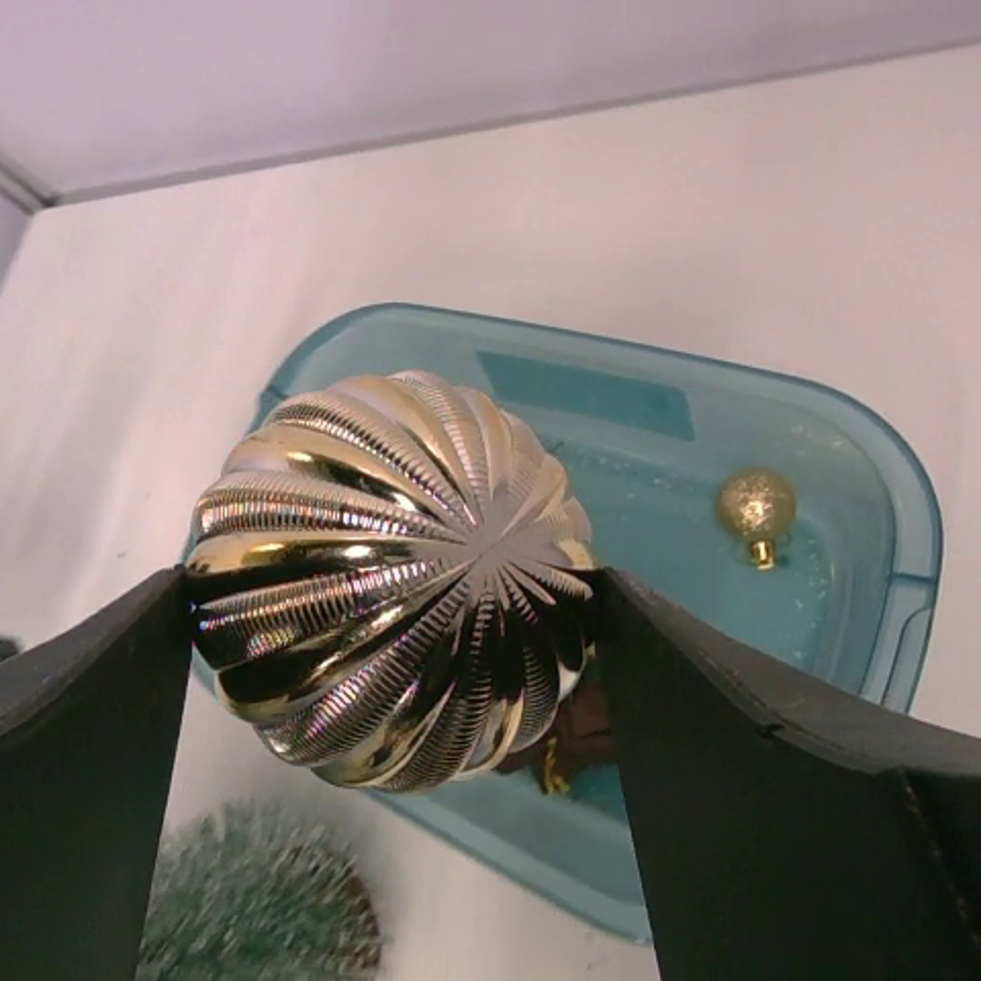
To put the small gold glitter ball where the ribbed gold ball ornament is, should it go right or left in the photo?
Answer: left
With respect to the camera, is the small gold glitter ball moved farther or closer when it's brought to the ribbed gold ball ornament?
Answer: closer
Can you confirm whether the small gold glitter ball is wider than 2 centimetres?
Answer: yes
